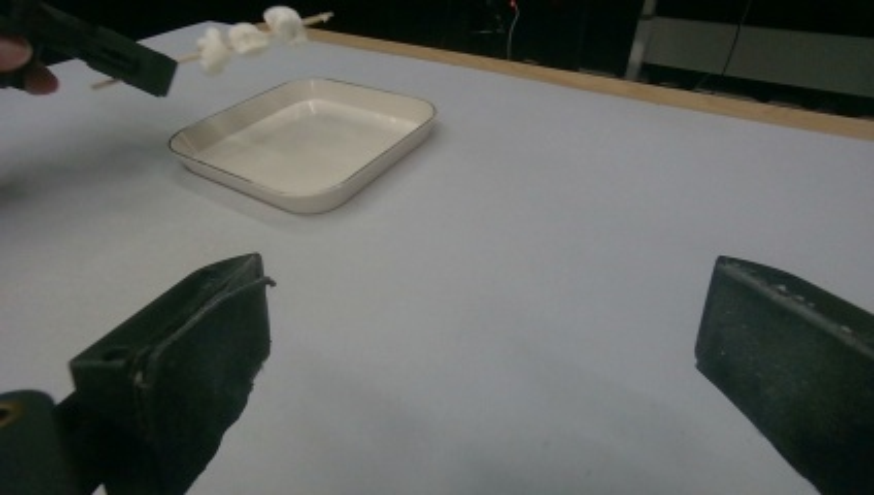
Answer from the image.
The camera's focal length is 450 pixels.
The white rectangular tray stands 1.9 centimetres high.
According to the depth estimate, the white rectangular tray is 33.2 centimetres from the camera.
